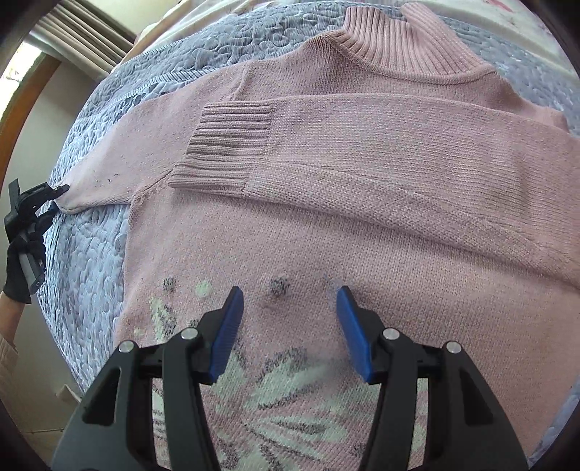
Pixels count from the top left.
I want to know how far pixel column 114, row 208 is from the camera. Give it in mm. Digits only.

200

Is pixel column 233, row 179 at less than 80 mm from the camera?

no

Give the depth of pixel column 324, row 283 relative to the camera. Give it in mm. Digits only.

125

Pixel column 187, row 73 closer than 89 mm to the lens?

no

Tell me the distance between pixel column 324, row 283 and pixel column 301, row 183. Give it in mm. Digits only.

65

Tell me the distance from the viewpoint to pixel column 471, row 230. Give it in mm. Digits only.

103

